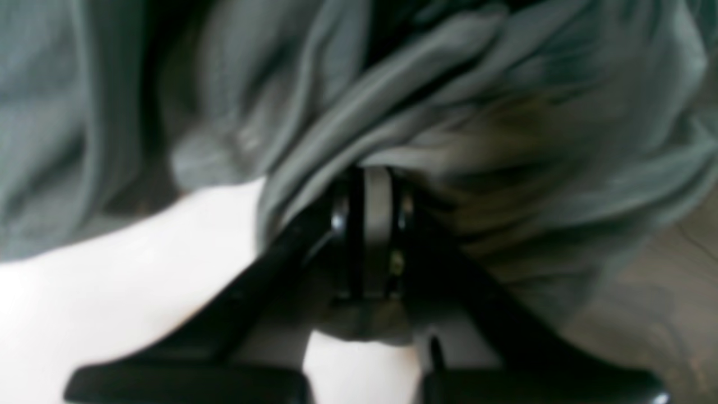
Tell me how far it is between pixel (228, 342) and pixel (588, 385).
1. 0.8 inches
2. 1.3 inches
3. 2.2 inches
3
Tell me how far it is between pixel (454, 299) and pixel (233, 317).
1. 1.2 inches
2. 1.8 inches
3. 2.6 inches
2
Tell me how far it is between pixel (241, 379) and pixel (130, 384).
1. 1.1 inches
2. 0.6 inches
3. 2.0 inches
2
